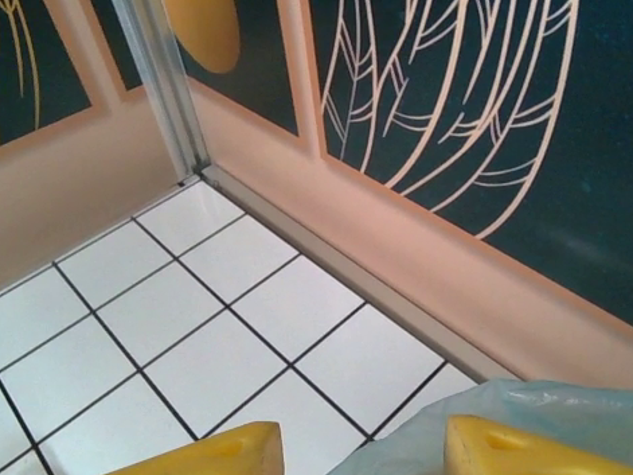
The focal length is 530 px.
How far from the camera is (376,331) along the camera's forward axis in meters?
0.49

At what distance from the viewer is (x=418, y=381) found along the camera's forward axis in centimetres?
45.1

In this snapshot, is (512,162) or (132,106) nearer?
(512,162)

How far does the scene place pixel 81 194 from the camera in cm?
68.4

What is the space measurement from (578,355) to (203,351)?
326mm

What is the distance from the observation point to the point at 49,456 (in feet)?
1.46

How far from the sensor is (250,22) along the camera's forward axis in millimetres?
495

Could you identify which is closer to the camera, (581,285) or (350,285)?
(581,285)

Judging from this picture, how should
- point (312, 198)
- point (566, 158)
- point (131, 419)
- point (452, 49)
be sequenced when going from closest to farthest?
point (566, 158) < point (452, 49) < point (131, 419) < point (312, 198)

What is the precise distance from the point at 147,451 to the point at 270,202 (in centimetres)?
31.3

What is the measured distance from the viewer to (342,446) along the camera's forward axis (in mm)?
419

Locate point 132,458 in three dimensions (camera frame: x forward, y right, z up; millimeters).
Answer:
(436, -150, -180)

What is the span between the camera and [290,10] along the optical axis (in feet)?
1.44

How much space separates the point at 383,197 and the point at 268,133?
0.567 feet

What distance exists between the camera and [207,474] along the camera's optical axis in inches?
2.79

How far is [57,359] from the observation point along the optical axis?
0.52 metres

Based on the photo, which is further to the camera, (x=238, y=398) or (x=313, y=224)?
(x=313, y=224)

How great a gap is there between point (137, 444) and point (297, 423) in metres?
0.13

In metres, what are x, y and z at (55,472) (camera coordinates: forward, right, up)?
(0.435, -0.211, -0.190)

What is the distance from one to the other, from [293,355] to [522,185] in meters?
0.26

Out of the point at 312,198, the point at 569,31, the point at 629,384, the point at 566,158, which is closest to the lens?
the point at 569,31

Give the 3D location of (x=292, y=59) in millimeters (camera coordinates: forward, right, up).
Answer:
(475, -21, 157)

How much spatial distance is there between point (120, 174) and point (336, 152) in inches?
13.55
